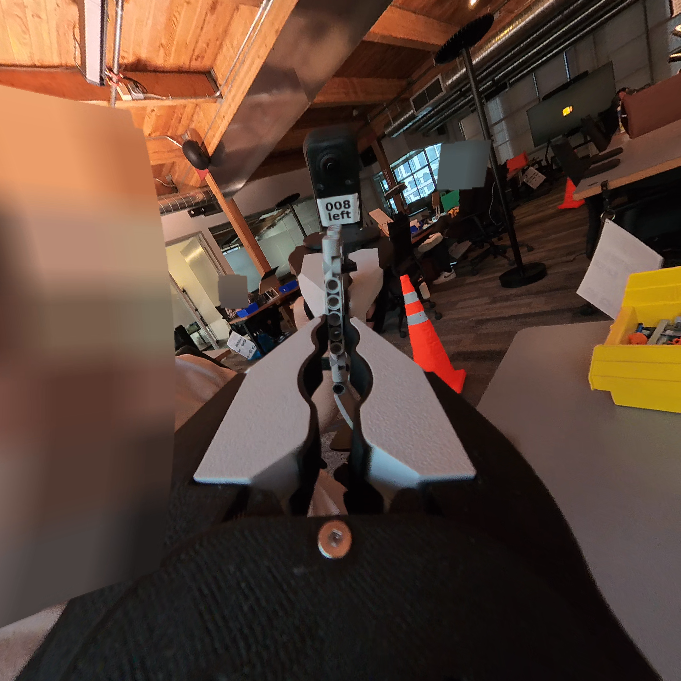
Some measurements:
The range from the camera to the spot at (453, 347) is 216 centimeters.
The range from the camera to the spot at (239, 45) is 303 centimeters.
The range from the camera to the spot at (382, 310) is 26 centimeters.
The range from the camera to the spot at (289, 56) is 281 centimeters.
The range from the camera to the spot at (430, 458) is 7 centimeters.
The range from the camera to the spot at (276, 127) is 338 centimeters.
